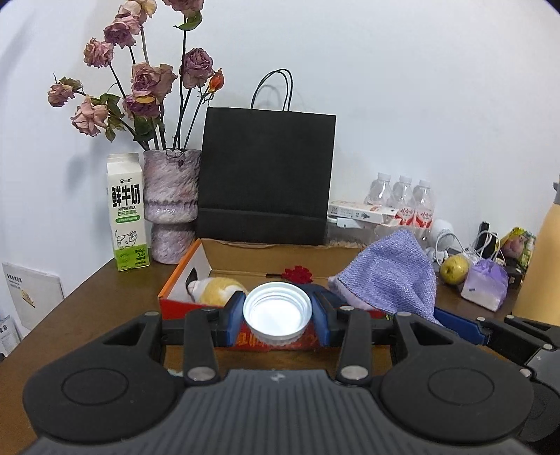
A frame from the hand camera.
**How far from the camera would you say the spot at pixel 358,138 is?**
About 0.577 m from the camera.

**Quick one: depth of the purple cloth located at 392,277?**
The purple cloth located at 392,277 sits about 0.197 m away.

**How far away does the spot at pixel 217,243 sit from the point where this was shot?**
Close to 0.493 m.

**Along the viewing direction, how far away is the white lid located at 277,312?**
0.130 m from the camera.

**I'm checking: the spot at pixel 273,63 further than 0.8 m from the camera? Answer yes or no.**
no

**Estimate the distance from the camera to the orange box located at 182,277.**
The orange box located at 182,277 sits about 0.357 m away.

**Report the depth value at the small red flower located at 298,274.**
That's 0.466 m.

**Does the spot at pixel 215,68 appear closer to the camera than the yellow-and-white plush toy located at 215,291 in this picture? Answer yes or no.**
no

